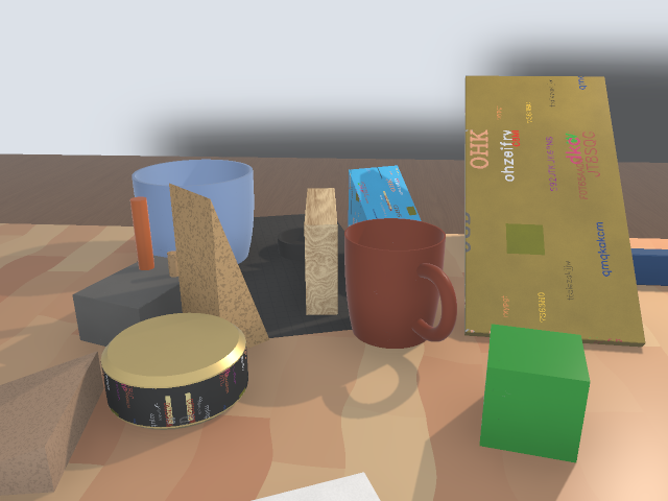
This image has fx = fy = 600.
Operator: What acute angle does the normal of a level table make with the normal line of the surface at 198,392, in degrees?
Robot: 90
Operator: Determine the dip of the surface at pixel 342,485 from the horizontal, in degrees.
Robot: 0
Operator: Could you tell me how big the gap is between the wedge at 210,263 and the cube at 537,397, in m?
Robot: 0.16
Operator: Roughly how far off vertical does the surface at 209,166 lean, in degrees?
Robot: 0
